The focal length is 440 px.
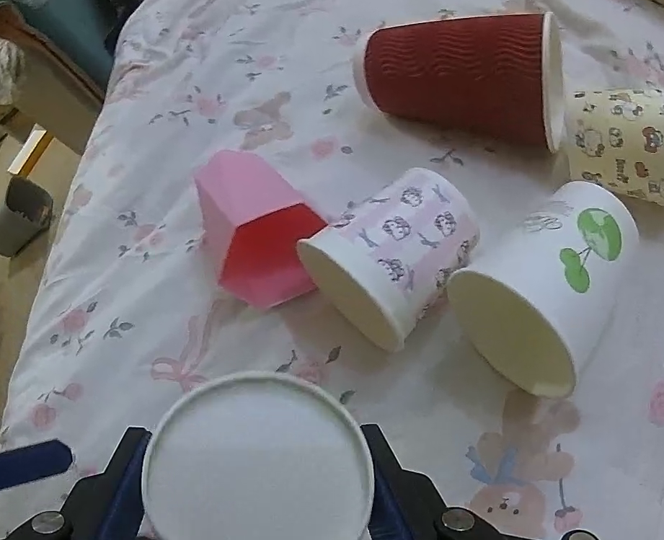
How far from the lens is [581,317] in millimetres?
146

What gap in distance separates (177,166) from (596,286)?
1.047ft

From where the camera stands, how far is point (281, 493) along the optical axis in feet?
0.288

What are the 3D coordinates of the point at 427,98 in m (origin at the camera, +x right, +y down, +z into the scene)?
(0.060, -0.104, 0.253)

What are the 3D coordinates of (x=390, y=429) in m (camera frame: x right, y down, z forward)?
(0.030, 0.076, 0.206)

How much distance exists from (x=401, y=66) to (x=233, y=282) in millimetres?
165

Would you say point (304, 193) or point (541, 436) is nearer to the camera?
point (541, 436)

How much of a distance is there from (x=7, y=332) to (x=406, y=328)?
146.0cm

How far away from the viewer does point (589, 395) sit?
18.0cm

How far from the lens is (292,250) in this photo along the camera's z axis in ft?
0.762

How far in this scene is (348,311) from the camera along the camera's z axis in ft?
0.754

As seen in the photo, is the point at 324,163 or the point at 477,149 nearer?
the point at 477,149

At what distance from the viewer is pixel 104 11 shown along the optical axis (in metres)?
0.502

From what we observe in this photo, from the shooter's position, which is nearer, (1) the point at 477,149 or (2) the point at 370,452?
(2) the point at 370,452

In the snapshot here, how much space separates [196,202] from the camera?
0.328 m

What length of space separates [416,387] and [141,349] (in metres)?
0.178

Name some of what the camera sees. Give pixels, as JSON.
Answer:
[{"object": "cartoon-print cup", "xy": [631, 147]}]

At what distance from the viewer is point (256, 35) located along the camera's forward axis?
1.334 ft
